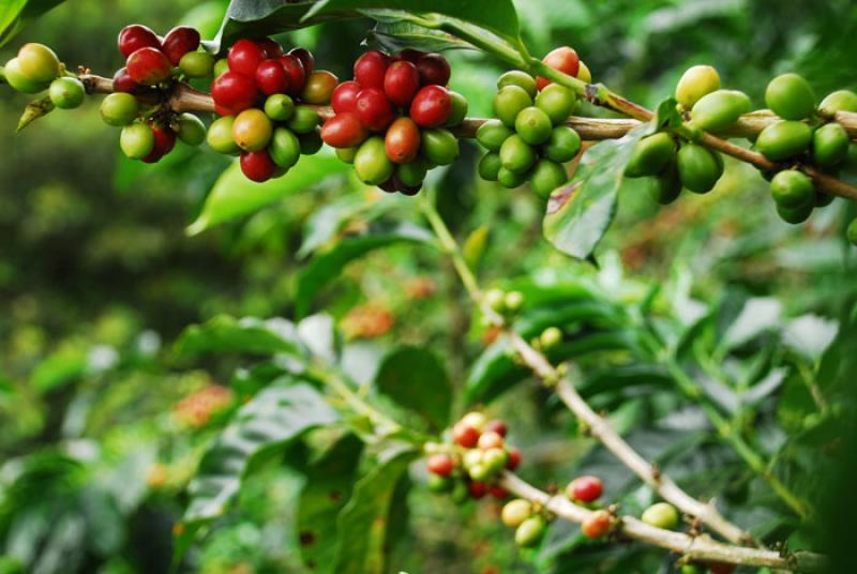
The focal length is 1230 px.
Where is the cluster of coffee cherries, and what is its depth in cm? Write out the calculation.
Position in the image: (532, 127)
Edges: (510, 187), (564, 46)
Apparent span = sqrt((564 - 510)^2 + (187 - 46)^2) = 151 px
Real span ≈ 4.1 cm
Depth = focal length * real span / apparent span = 1230 * 4.1 / 151 = 33.4 cm
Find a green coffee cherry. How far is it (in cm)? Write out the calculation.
Position in the image: (720, 109)
Edges: (691, 119), (749, 99)
Apparent span = sqrt((749 - 691)^2 + (119 - 99)^2) = 61 px
Real span ≈ 1.6 cm
Depth = focal length * real span / apparent span = 1230 * 1.6 / 61 = 32.3 cm
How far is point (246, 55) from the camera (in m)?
0.334
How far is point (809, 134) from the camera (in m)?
0.314
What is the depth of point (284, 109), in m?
0.334
